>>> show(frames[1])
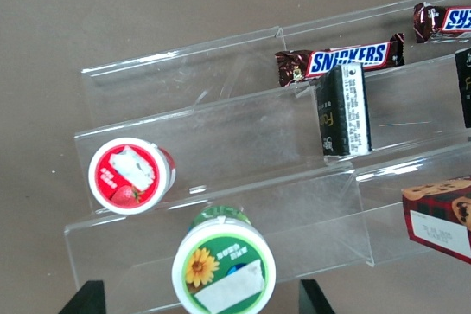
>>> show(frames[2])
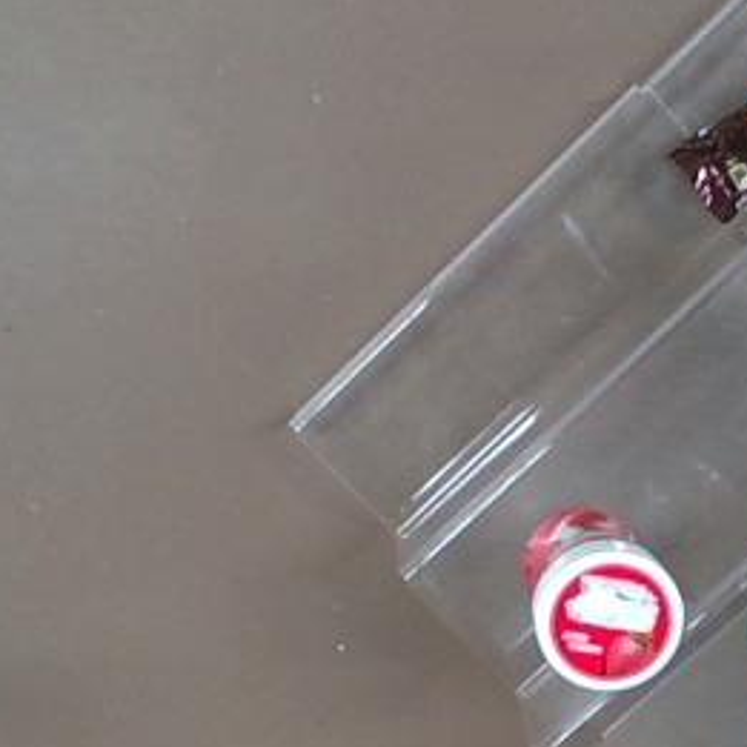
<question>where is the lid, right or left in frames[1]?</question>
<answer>left</answer>
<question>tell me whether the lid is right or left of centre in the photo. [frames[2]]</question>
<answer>right</answer>
